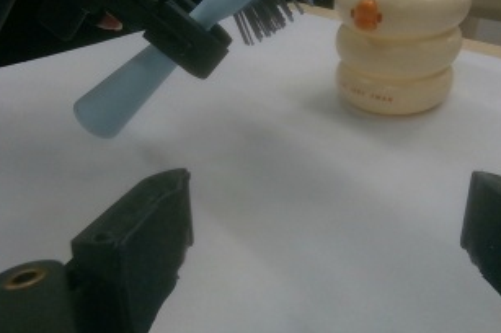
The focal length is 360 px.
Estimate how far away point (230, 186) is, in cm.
24.5
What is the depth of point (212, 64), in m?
0.199
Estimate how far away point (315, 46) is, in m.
0.440
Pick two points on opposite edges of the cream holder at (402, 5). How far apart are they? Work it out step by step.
Physical size ≈ 9.8 cm
Edges: (336, 41), (461, 41)
Size in pixels = 461 - 336 = 125 px
